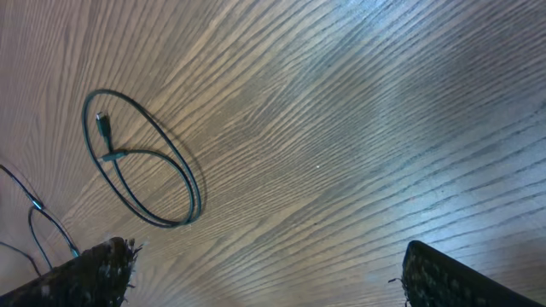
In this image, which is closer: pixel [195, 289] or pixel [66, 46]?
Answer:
pixel [66, 46]
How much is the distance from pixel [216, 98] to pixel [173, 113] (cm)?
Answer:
about 5.8 cm
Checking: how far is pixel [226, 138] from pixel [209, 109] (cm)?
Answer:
about 3.1 cm
